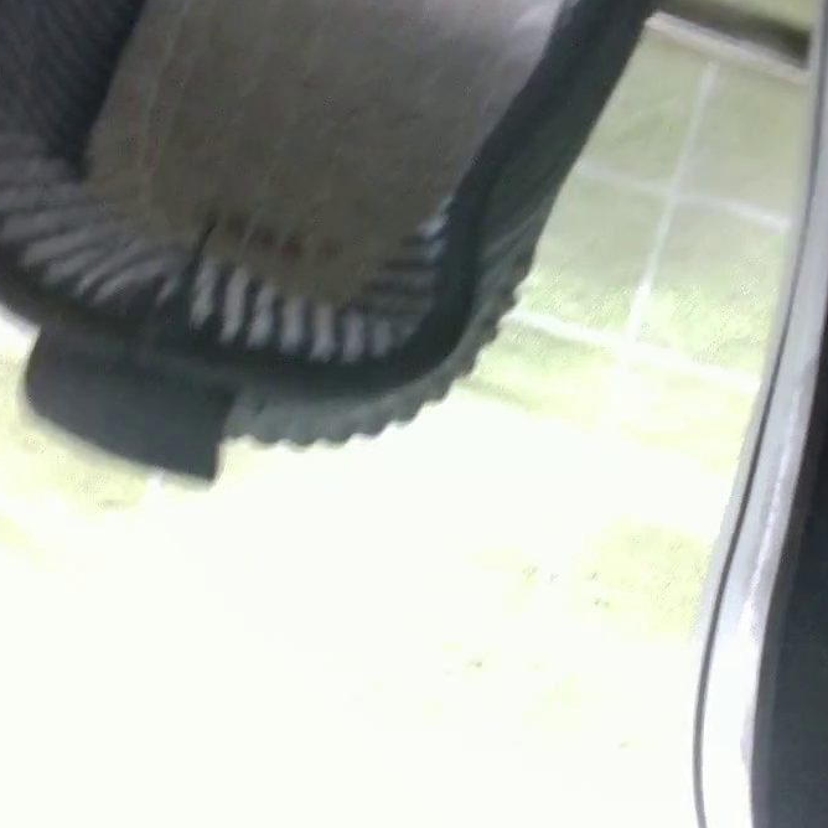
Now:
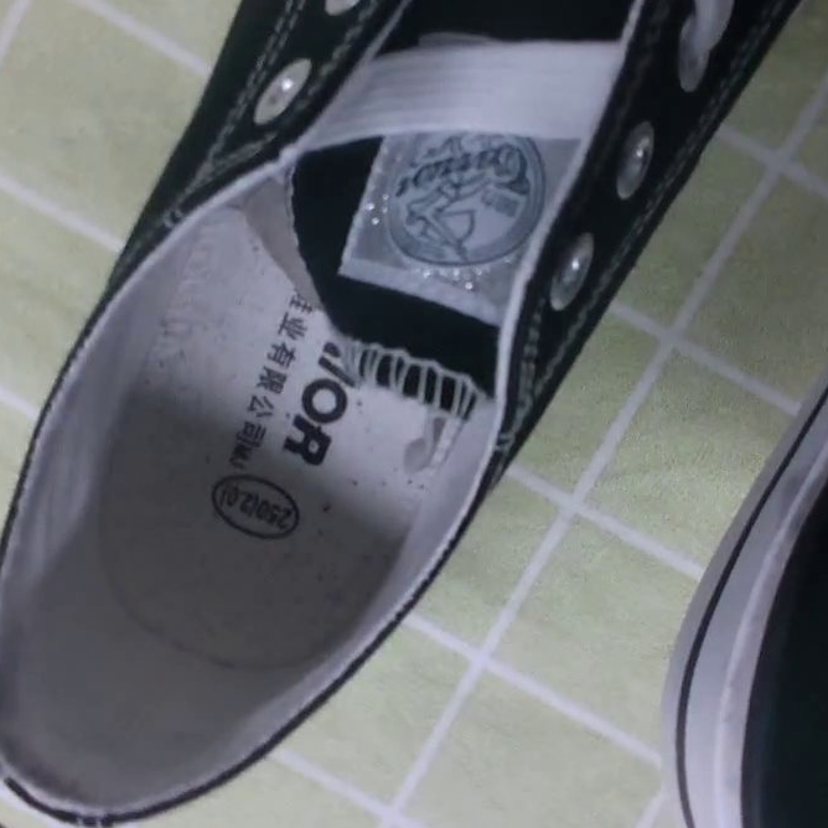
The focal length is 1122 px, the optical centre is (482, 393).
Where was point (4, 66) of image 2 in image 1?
out of view
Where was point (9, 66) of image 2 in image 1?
out of view
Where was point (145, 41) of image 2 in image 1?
out of view
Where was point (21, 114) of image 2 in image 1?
out of view
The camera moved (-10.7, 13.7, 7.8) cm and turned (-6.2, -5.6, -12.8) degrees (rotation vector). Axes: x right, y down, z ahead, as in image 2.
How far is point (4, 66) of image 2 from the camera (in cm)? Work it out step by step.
In image 1: out of view, so can't triangulate
Depth ~ 22.8 cm
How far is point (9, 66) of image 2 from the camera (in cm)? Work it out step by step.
In image 1: out of view, so can't triangulate
Depth ~ 22.8 cm
